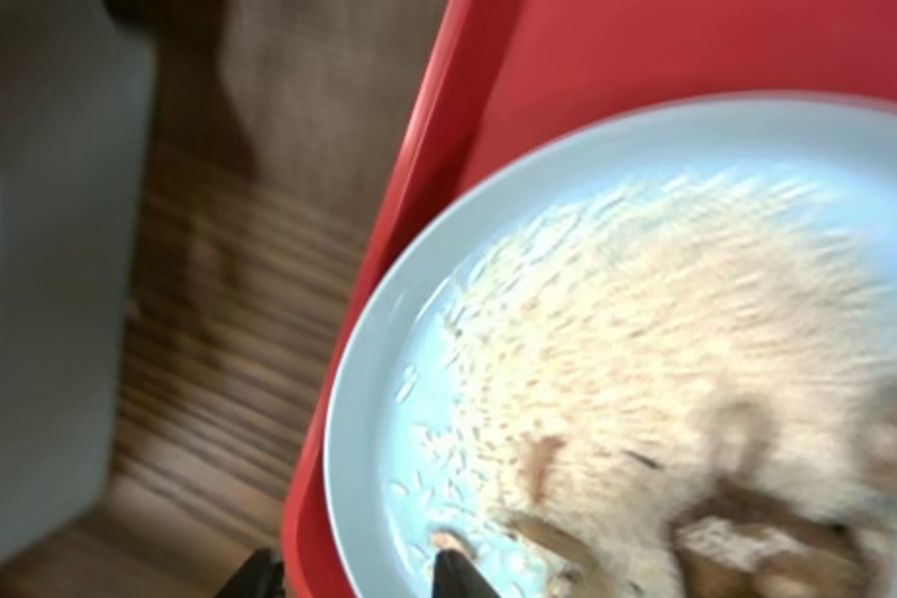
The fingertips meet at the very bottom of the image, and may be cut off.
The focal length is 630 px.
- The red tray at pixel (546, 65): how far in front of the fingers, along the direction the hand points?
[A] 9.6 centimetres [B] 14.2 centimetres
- [A]
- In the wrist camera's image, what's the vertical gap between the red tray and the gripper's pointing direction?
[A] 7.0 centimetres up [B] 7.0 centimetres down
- [A]
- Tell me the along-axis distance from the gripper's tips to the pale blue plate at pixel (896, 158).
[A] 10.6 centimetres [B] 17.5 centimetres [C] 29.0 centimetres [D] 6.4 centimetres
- [D]
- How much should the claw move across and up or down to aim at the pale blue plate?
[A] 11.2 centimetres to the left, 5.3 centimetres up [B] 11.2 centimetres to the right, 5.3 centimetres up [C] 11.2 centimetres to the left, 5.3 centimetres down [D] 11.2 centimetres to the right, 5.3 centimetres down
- [B]
